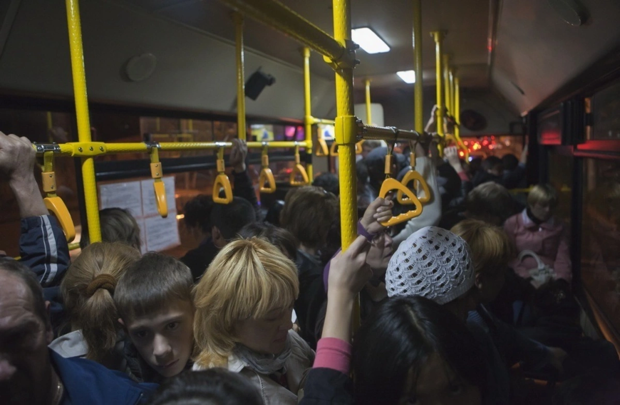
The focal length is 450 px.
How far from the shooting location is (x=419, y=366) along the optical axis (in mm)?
952

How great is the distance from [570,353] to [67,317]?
7.33ft

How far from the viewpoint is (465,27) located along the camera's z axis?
318cm

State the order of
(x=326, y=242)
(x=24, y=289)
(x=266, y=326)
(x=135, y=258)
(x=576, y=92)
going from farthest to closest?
(x=576, y=92) > (x=326, y=242) > (x=135, y=258) > (x=266, y=326) > (x=24, y=289)

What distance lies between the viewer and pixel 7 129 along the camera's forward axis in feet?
7.09

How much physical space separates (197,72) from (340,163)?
89.7 inches

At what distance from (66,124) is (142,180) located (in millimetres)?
601

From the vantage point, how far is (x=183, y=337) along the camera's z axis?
50.5 inches

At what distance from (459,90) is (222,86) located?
5148mm

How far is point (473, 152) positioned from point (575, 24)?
694 cm

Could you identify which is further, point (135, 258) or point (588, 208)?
point (588, 208)

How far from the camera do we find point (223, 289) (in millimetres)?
1161

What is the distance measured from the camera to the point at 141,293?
1228 mm

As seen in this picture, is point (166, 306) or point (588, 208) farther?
point (588, 208)

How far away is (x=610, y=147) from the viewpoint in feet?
7.73

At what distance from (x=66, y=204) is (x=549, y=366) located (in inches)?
103

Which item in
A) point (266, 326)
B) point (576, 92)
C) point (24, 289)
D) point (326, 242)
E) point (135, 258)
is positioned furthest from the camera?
point (576, 92)

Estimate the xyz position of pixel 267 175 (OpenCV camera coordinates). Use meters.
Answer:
(-0.28, -0.17, 2.89)

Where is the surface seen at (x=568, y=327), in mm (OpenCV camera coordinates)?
(1400, 677, 2426)

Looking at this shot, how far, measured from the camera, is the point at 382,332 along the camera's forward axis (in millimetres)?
1006

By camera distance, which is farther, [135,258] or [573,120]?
[573,120]

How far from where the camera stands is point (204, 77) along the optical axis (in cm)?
320

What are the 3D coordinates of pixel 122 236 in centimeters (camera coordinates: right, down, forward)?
(-80, 14, 192)
